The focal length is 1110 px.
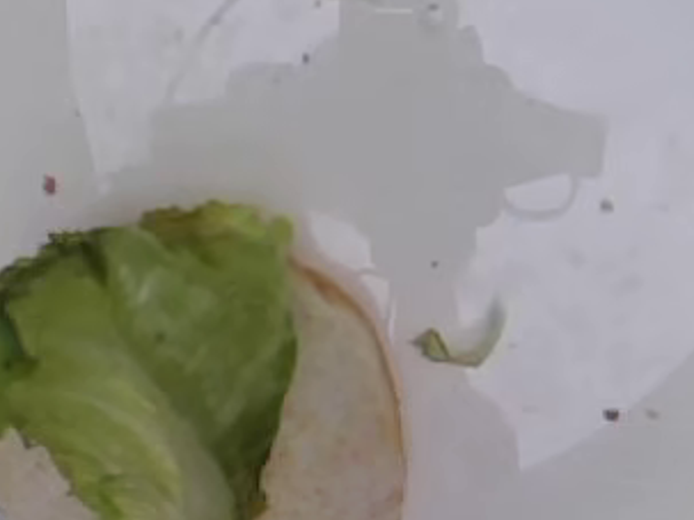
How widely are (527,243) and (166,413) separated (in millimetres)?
79

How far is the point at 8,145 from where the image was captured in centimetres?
22.0

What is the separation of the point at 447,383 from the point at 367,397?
0.065 ft

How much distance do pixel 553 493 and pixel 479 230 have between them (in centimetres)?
6.0

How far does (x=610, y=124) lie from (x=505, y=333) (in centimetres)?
4.5

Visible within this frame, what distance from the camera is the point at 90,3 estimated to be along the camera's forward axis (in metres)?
0.21

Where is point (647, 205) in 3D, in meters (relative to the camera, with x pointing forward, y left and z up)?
(0.220, -0.056, 0.010)

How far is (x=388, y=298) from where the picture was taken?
0.23m

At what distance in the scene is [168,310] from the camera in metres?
0.19

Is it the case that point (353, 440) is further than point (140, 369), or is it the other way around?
point (353, 440)

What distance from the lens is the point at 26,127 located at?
0.717 ft

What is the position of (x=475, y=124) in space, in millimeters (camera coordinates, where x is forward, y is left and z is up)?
(216, -24, 25)

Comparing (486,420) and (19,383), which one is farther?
(486,420)

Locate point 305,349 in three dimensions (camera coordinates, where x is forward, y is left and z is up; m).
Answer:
(0.216, 0.008, -0.017)

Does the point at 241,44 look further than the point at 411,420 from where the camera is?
No

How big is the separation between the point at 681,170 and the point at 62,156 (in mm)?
118

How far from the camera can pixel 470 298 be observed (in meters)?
0.23

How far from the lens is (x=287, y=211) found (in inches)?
8.74

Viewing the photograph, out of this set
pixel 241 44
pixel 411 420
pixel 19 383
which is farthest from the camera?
pixel 411 420

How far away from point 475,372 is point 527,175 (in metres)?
0.04

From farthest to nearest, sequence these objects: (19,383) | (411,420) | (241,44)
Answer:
(411,420)
(241,44)
(19,383)

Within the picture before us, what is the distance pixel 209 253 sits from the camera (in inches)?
7.82

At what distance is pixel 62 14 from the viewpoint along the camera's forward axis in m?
0.21
